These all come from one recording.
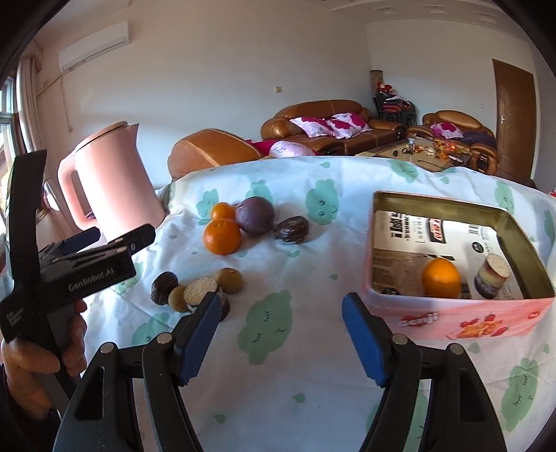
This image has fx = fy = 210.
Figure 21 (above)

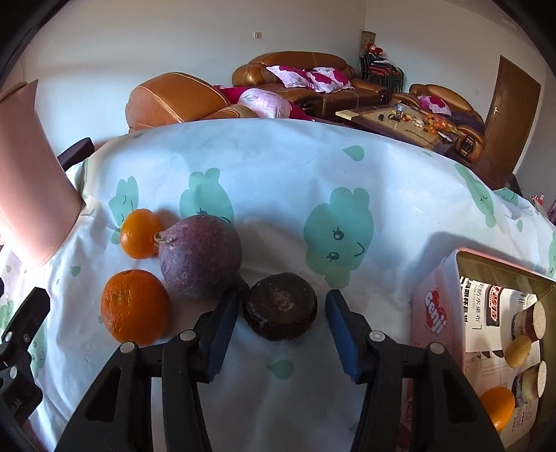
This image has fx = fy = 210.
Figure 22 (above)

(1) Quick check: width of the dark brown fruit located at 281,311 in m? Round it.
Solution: About 0.04 m.
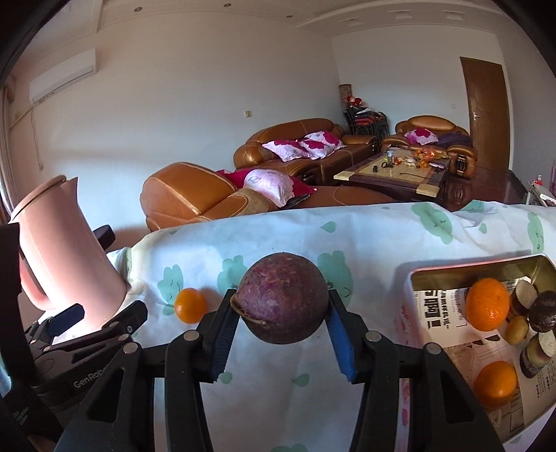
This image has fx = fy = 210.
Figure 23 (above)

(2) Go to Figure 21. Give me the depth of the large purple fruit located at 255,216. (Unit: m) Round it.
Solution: About 0.24 m.
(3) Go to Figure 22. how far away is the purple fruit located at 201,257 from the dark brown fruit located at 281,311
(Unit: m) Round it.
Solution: About 0.05 m.
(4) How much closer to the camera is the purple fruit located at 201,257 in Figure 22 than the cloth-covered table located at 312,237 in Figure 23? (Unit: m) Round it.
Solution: 0.10 m.
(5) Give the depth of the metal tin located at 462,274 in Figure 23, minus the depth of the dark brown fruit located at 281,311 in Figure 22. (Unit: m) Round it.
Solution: 0.03 m.
